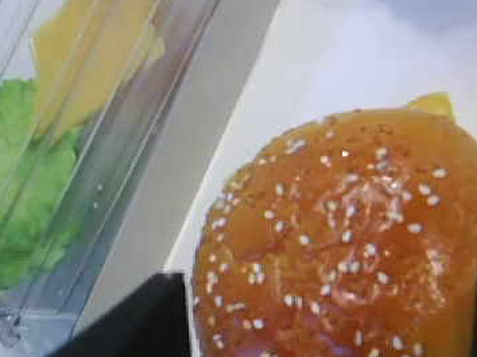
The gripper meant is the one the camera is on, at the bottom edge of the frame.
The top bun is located 0.026 meters from the end effector's fingertips.
